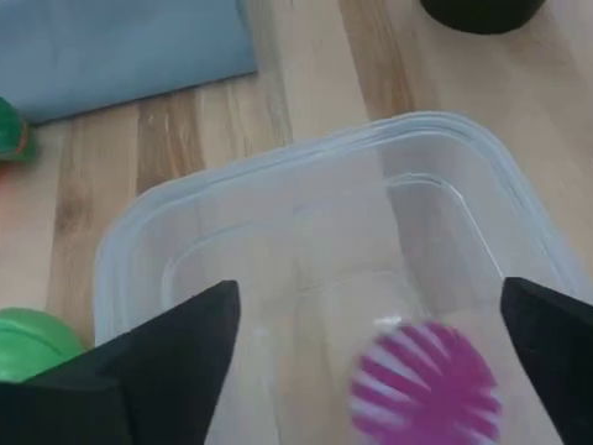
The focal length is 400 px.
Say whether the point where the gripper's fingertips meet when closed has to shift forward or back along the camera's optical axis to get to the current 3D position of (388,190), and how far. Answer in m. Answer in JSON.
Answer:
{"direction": "forward", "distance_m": 0.030}

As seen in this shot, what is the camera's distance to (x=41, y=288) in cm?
20.9

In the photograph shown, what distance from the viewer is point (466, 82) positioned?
22.9 cm

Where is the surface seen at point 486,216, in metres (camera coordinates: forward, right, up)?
(0.125, 0.061, 0.002)

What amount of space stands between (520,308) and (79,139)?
0.244 meters

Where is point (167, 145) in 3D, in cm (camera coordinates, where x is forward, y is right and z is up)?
(23.5, -7.2, 4.4)

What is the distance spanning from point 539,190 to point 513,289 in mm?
128

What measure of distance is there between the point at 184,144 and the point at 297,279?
0.104 m

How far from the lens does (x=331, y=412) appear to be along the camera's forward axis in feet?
0.550

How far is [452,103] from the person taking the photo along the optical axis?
0.224 metres

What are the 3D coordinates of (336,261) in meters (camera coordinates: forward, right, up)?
(0.195, 0.020, -0.019)

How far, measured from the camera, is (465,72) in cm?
23.2

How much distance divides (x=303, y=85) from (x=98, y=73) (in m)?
0.117

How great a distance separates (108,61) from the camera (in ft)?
0.796

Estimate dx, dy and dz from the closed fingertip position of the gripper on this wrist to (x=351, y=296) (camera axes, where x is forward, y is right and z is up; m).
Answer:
(0.079, 0.005, -0.015)

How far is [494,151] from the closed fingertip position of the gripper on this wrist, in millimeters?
56

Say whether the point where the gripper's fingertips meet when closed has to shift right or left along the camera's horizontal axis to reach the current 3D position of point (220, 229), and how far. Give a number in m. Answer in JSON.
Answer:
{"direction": "left", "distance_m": 0.044}

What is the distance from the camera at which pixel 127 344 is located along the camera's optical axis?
0.236 ft

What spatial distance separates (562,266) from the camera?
0.100 m

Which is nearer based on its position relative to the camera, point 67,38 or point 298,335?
point 298,335

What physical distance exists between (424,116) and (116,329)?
0.105 metres

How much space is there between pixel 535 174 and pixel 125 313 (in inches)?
7.86

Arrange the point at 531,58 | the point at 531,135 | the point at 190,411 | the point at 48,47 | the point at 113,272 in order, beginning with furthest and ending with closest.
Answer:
the point at 48,47, the point at 531,58, the point at 531,135, the point at 113,272, the point at 190,411

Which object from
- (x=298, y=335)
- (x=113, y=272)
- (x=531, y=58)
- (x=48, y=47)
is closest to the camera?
(x=113, y=272)

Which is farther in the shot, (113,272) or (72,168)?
(72,168)

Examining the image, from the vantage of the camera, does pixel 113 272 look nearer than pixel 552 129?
Yes

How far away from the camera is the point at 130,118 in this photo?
24.6 centimetres
